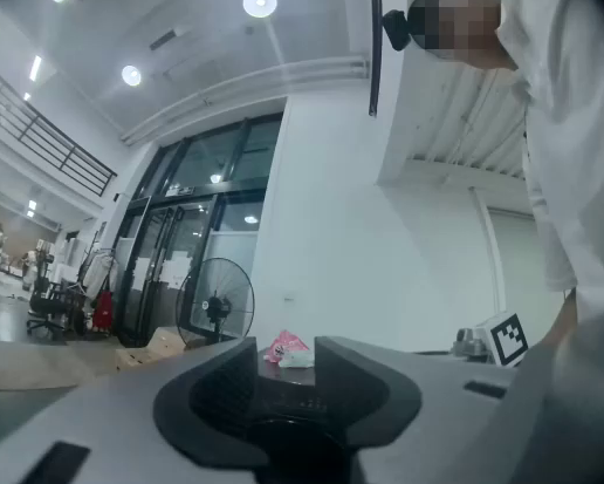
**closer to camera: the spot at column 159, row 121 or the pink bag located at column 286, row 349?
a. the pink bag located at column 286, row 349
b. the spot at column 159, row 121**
a

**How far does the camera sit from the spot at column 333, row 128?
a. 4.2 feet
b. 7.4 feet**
b

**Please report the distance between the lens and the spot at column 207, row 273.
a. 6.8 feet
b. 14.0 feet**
a

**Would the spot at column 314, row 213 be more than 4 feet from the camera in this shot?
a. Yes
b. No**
a

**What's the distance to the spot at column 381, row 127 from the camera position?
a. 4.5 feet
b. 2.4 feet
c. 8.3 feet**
a

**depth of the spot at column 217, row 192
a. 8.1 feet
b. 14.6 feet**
a

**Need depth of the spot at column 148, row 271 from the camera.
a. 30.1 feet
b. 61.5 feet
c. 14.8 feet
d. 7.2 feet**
d

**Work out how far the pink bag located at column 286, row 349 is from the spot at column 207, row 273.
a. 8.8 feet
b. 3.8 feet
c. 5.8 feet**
c

